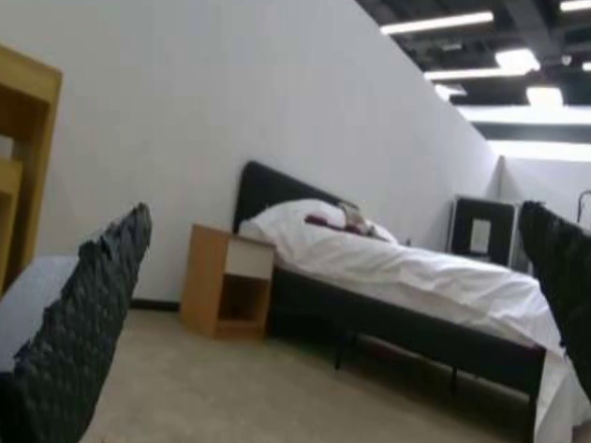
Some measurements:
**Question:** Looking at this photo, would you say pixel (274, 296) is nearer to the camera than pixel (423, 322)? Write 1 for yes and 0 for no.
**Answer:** 0

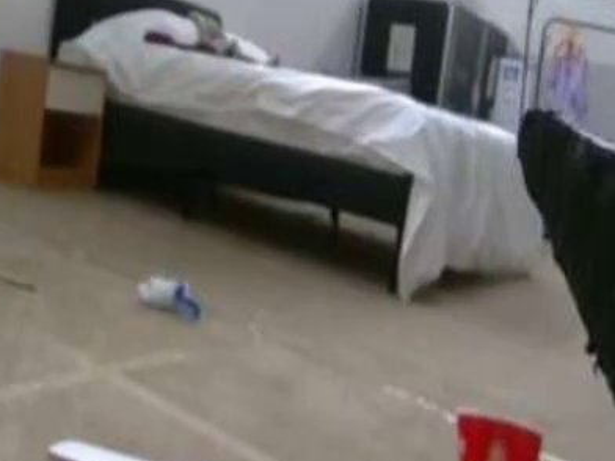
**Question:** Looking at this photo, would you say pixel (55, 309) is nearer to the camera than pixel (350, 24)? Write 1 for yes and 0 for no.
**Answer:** 1

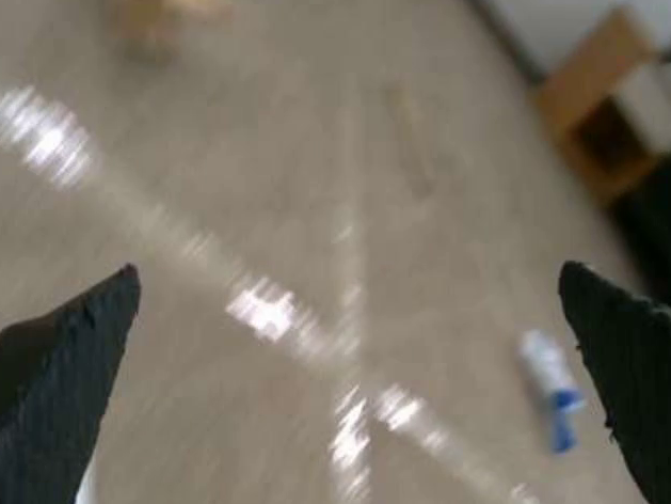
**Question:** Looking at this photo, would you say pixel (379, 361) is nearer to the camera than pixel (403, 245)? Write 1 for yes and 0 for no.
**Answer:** 1

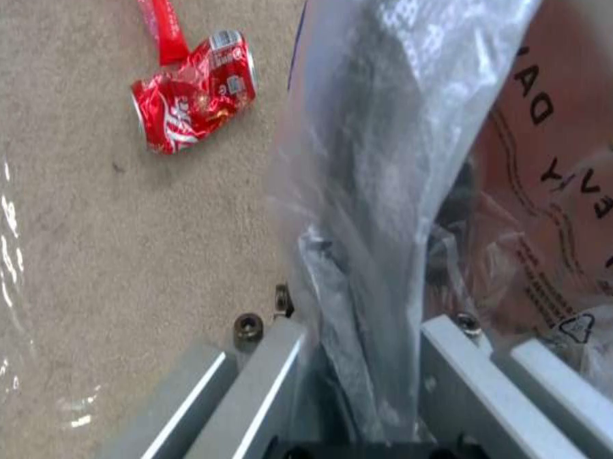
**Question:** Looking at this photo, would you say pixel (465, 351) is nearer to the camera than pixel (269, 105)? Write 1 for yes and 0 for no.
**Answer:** 1

